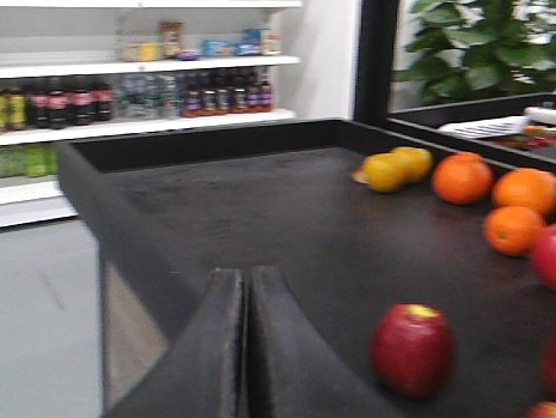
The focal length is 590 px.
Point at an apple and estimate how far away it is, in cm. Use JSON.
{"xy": [410, 341], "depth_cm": 52.6}
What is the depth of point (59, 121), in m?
2.78
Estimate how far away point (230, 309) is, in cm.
9.7
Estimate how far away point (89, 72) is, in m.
2.76
